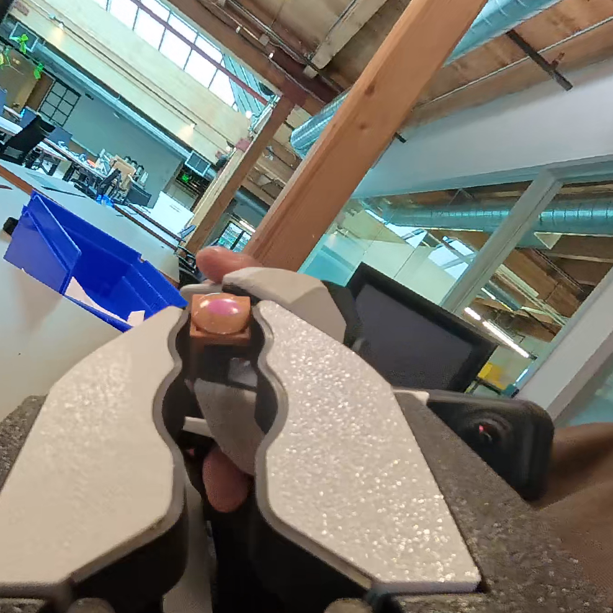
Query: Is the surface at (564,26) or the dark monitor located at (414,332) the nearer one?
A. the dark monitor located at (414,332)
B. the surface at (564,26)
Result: A.
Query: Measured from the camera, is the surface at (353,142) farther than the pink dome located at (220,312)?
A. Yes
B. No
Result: A.
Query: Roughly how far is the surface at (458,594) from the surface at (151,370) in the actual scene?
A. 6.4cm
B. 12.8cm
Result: A.
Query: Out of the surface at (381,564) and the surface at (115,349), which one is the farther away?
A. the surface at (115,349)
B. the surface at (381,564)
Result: A.
